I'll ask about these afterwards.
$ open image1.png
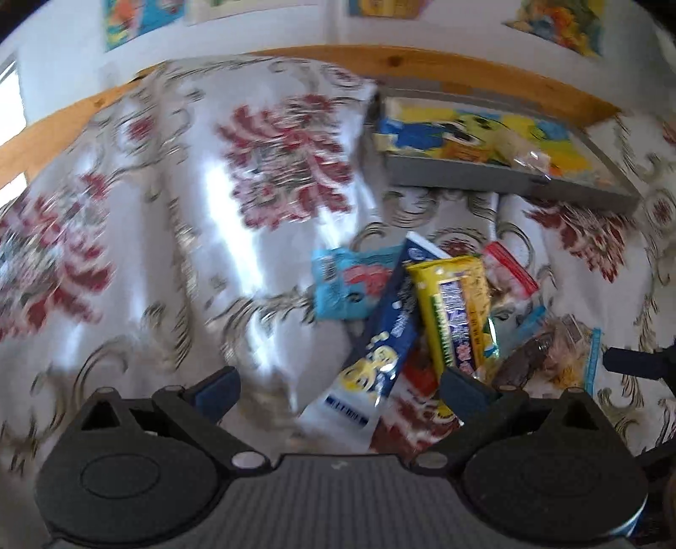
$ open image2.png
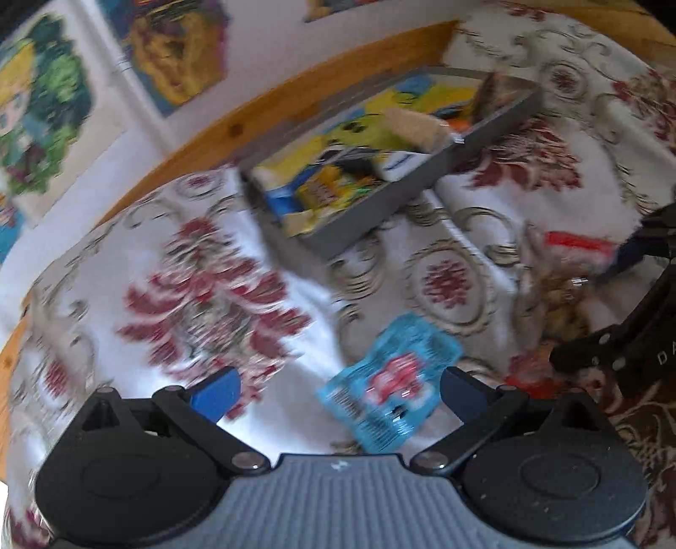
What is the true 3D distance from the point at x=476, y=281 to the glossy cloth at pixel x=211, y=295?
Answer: Best guess: 21.0 cm.
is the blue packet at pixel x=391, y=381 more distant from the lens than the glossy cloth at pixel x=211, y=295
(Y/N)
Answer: N
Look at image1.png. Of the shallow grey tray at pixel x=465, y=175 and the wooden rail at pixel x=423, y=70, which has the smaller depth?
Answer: The shallow grey tray is closer to the camera.
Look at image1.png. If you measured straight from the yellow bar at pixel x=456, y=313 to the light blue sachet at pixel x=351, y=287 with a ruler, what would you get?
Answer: Roughly 8.2 cm.
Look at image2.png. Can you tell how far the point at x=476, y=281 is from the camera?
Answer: I'd say 21.0 cm.
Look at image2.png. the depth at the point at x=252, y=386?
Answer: 21.1 cm from the camera.
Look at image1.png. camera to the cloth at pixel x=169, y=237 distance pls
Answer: Approximately 21.7 cm.
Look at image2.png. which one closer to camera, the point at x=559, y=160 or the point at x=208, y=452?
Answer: The point at x=208, y=452, I think.
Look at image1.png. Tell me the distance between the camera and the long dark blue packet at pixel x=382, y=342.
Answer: Looks like 19.9 cm.
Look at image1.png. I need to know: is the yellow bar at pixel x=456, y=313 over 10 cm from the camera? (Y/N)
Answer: Y
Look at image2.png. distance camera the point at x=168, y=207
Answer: Looks like 29.5 cm.
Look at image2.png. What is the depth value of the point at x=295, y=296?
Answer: Depth: 26.5 cm.
